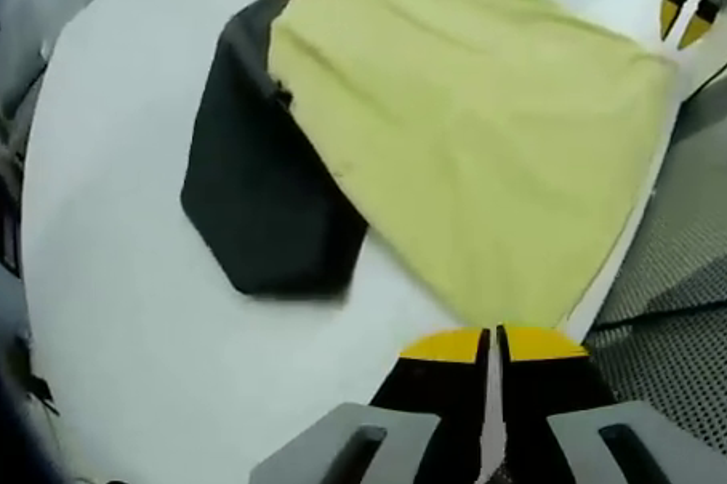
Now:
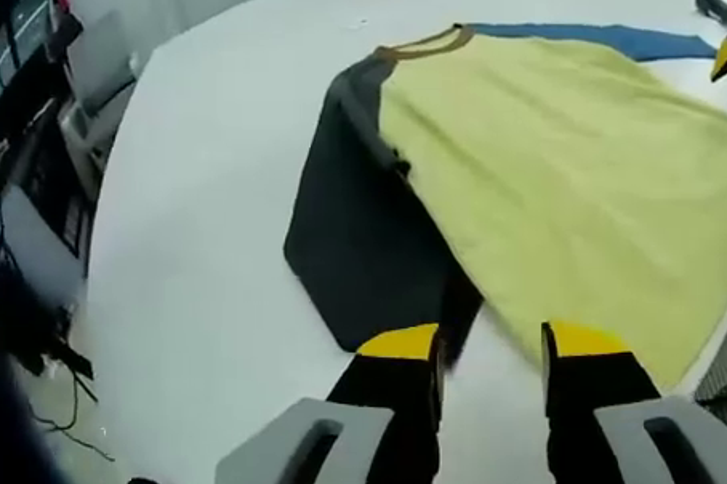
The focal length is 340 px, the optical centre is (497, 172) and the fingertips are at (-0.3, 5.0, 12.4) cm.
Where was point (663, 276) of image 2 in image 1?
[555, 195]
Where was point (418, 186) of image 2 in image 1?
[300, 115]
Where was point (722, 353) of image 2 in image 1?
[625, 275]
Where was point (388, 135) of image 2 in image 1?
[276, 70]
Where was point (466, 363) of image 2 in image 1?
[360, 292]
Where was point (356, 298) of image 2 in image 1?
[249, 239]
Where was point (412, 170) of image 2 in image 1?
[294, 99]
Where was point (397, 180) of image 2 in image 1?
[280, 110]
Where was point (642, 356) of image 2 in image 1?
[536, 278]
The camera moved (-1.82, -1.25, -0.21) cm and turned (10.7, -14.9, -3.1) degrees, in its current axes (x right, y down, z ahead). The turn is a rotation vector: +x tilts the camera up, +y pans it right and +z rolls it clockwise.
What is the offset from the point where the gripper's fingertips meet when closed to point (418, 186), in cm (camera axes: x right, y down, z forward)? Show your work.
Same point in image 1: (300, 115)
Lens distortion: too large to triangulate
Depth by eye ≈ 22.9 cm
Right of the camera = (x - centre x) · depth / focal length = (418 - 497) · 22.9 / 340 = -5.3 cm
Down from the camera = (y - centre y) · depth / focal length = (186 - 172) · 22.9 / 340 = 0.9 cm
Offset = (right, down, depth) - fingertips = (-5.3, 0.9, 22.9) - (-0.3, 5.0, 12.4) = (-5.0, -4.1, 10.5) cm
Would closing now pinch that exact spot? no
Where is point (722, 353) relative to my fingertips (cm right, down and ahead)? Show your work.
Same point in image 1: (625, 275)
Lens distortion: too large to triangulate
Depth by eye ≈ 16.1 cm
Right of the camera ≈ 14.6 cm
Down from the camera ≈ 11.8 cm
Offset = (right, down, depth) - fingertips = (14.6, 11.8, 16.1) - (-0.3, 5.0, 12.4) = (14.9, 6.8, 3.7) cm
Would closing now pinch that exact spot? no
